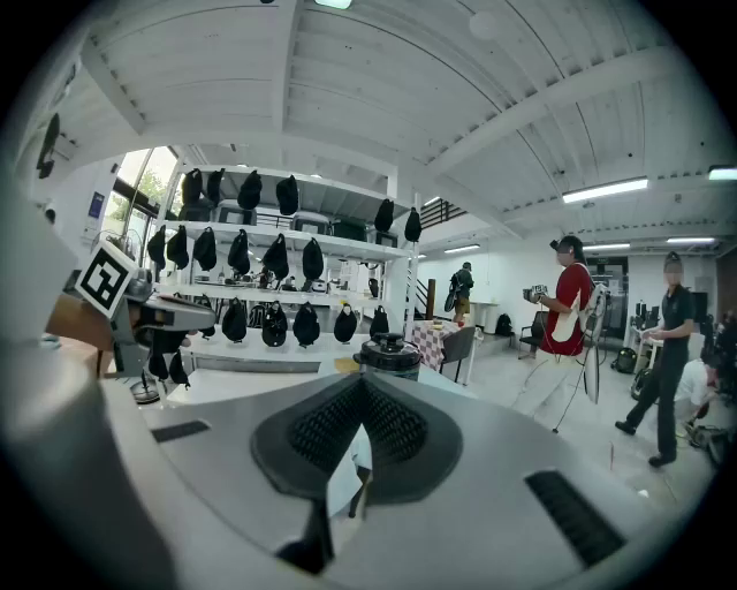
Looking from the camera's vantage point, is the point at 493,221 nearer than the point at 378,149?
No

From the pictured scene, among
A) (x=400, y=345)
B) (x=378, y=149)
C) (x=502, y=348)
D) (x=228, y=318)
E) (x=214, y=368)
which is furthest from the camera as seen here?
(x=502, y=348)

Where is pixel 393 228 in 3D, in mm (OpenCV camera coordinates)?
(282, -630, 1718)

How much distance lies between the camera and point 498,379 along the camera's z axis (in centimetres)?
198.7

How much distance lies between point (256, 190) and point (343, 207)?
0.833 m

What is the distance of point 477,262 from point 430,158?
3586 millimetres

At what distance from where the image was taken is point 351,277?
5603 mm

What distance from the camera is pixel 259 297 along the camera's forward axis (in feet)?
3.273

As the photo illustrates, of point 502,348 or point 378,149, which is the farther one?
point 502,348

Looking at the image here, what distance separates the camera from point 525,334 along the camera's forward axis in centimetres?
286.1

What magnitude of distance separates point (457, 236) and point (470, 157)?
2.654 m

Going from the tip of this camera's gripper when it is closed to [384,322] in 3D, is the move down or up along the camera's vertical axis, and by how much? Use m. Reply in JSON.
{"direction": "down", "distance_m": 0.180}

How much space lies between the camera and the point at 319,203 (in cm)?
149.0

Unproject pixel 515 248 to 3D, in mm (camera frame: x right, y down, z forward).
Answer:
(3740, -1041, 3496)

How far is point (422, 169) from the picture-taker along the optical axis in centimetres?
207.9

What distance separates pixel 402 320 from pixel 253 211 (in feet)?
5.788

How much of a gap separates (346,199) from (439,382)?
4.958 feet

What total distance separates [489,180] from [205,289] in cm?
357.4

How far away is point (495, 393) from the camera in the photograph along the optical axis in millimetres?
1653

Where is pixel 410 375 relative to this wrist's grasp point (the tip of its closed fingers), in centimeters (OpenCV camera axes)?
(17.0, 25.8, 47.8)

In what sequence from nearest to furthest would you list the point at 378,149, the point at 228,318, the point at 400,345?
1. the point at 400,345
2. the point at 228,318
3. the point at 378,149

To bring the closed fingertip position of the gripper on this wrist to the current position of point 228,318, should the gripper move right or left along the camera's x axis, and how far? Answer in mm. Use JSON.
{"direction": "left", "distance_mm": 817}

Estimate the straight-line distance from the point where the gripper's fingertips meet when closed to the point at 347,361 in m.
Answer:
0.968

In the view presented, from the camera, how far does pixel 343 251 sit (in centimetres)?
156.7

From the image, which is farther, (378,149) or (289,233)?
(378,149)

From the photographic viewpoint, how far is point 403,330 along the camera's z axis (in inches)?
76.56

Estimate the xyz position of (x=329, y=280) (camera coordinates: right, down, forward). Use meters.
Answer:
(-1.342, -0.347, 6.384)
